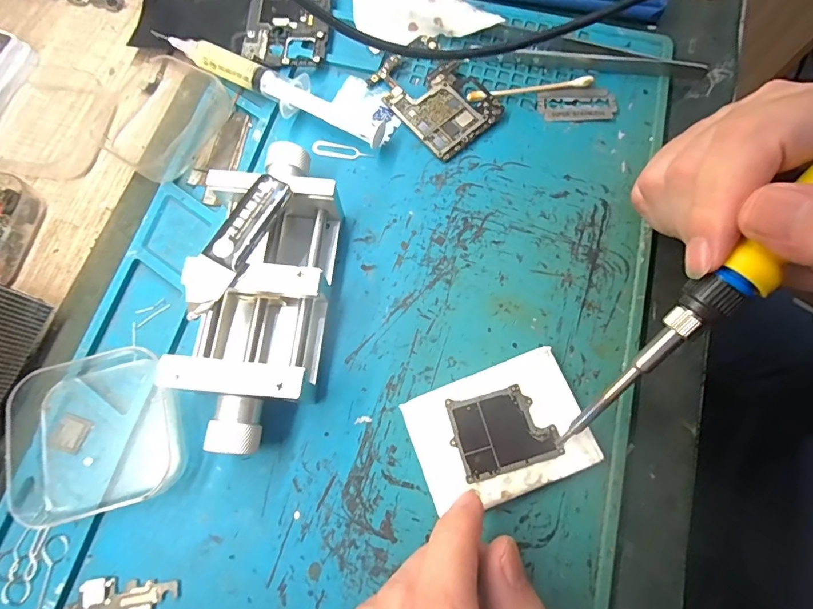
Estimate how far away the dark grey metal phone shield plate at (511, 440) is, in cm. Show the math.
Edges: (460, 457), (556, 427)
Actual size ~ 4.3 cm
Apparent size = sqrt((556 - 460)**2 + (457 - 427)**2) = 101 px
Focal length ~ 430 px
Distance = focal length * actual size / apparent size = 430 * 4.3 / 101 = 18.3 cm
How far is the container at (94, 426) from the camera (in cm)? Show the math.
Edges: (95, 354), (94, 515)
Actual size ~ 6.7 cm
Apparent size = sqrt((95 - 94)**2 + (515 - 354)**2) = 161 px
Distance = focal length * actual size / apparent size = 430 * 6.7 / 161 = 17.9 cm
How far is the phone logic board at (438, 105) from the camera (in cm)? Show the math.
Edges: (390, 55), (473, 140)
Actual size ~ 6.5 cm
Apparent size = sqrt((473 - 390)**2 + (140 - 55)**2) = 119 px
Distance = focal length * actual size / apparent size = 430 * 6.5 / 119 = 23.5 cm
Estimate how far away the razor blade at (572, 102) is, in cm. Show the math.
Edges: (536, 108), (617, 103)
Actual size ~ 4.4 cm
Apparent size = sqrt((617 - 536)**2 + (108 - 103)**2) = 81 px
Distance = focal length * actual size / apparent size = 430 * 4.4 / 81 = 23.4 cm
